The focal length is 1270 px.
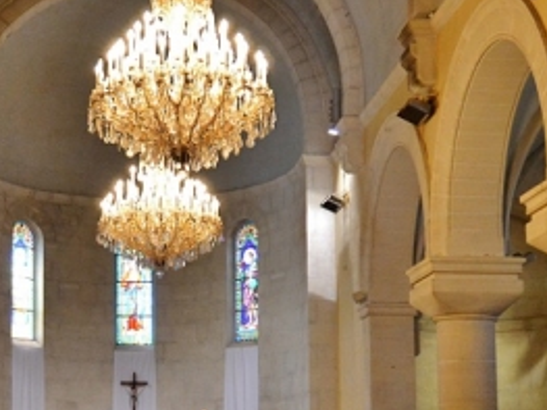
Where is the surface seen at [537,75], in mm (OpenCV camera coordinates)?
(2257, -1102, 11562)

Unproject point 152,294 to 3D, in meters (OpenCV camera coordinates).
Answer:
(-2.44, 1.81, 25.69)

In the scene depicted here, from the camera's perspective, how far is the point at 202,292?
1002 inches

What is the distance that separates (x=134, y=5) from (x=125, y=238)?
8.59 m

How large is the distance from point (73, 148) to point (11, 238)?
2296 mm

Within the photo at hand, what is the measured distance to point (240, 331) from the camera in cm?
2497

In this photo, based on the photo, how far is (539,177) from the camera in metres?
22.1

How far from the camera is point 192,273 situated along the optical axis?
25563 mm

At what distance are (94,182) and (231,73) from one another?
13474 millimetres

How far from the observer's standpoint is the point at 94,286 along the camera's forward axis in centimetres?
2537

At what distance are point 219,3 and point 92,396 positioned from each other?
808cm

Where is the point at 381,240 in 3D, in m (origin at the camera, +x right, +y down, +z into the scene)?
(1.48, 0.50, 18.07)

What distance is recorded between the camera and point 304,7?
21513 mm

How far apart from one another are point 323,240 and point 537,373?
5303 millimetres

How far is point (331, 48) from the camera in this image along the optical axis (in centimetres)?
2141

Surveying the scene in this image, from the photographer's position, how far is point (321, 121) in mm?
21325

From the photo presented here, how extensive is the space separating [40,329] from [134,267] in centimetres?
231

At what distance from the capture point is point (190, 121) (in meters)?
12.2
